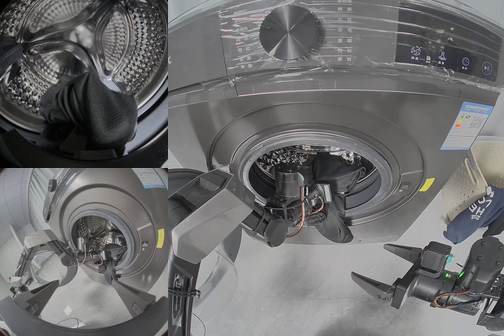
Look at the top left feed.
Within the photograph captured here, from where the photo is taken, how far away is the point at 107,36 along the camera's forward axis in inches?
6.95

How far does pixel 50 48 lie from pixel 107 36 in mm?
228

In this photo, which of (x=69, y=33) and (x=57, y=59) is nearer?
(x=69, y=33)

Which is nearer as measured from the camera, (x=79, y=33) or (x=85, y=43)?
(x=79, y=33)

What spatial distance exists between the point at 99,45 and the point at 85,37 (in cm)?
6.3

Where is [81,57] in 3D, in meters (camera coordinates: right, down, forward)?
(-0.013, -0.107, 0.221)

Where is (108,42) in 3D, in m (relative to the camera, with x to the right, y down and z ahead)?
(0.100, -0.182, 0.193)

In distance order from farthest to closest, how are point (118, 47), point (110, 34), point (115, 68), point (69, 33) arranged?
point (115, 68) → point (118, 47) → point (110, 34) → point (69, 33)

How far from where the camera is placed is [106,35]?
6.63 inches

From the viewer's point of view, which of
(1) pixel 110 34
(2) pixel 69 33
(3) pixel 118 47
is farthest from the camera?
(3) pixel 118 47

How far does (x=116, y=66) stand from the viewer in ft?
0.940

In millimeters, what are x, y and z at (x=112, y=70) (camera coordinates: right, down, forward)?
(158, -79, 295)

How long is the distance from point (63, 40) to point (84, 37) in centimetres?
7.5

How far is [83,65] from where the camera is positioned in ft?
0.806

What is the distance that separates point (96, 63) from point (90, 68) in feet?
0.112

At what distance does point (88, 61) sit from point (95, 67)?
0.154ft

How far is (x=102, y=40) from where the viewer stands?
17.8 cm

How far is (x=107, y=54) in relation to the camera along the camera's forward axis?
0.230 meters

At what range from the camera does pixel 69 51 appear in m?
0.202

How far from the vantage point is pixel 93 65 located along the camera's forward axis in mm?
250

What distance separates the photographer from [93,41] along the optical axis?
177mm

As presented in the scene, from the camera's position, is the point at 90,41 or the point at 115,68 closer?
the point at 90,41

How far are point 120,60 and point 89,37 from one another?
0.708 feet
